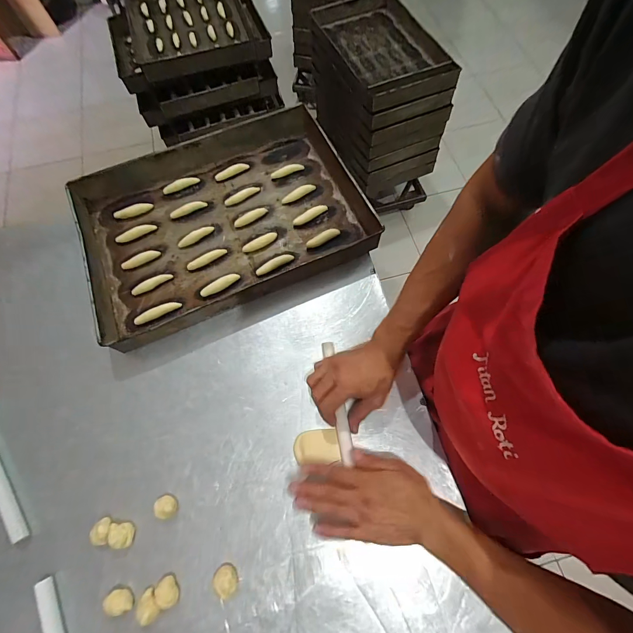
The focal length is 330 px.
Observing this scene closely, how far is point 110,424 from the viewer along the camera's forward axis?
0.527m

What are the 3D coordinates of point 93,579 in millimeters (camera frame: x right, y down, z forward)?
(-304, 358, 451)

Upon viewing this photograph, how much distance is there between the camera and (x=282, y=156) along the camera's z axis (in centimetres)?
71.9

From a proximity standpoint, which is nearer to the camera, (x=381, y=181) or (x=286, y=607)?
(x=286, y=607)

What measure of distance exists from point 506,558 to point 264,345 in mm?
418

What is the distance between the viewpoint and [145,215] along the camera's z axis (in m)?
0.665

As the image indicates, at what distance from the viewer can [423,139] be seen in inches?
54.76

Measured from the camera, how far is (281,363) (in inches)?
21.96

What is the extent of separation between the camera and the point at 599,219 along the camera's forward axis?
7.48 inches

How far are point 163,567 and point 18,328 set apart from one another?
46.8 centimetres

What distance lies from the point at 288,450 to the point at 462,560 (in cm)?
25.8

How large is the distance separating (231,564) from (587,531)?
428mm

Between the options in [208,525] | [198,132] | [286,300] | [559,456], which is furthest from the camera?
[198,132]

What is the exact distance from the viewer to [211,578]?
453mm

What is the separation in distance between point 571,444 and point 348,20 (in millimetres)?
1687

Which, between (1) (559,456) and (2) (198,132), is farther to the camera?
(2) (198,132)

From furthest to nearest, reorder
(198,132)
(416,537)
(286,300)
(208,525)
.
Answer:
(198,132)
(286,300)
(208,525)
(416,537)

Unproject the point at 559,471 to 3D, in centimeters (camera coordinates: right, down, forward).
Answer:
(16.9, 10.8, 23.1)

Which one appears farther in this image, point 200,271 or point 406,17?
point 406,17

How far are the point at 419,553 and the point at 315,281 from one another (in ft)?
1.471

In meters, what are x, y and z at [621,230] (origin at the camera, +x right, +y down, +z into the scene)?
(0.167, -0.047, 0.182)

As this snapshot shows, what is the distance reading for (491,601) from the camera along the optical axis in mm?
341

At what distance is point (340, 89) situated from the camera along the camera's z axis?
1291mm
